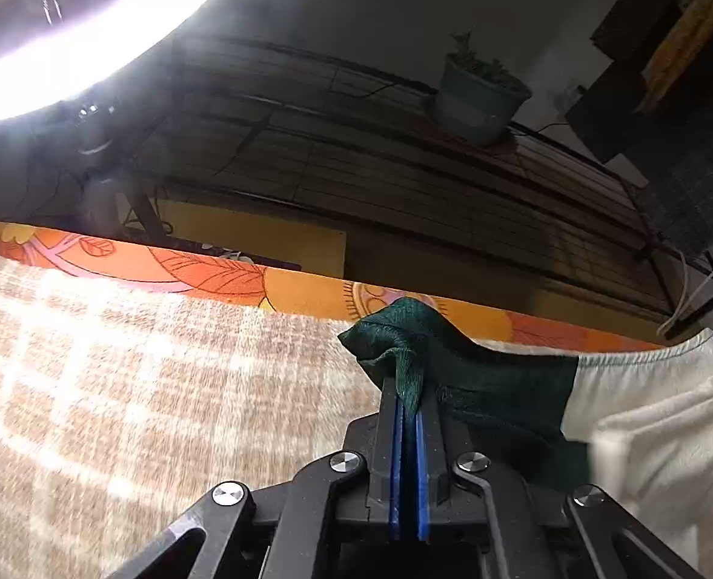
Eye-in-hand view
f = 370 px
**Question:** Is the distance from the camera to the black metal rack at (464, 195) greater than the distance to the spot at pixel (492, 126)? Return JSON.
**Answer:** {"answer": true}

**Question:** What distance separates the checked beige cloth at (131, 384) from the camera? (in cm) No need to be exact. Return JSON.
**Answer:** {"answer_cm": 16}

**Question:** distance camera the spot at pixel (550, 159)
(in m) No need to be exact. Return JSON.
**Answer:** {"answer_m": 0.67}

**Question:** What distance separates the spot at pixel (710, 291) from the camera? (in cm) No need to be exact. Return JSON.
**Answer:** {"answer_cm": 92}

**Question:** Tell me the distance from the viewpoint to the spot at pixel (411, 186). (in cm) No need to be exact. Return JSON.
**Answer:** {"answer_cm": 82}

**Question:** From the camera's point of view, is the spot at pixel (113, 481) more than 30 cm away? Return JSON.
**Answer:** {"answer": false}

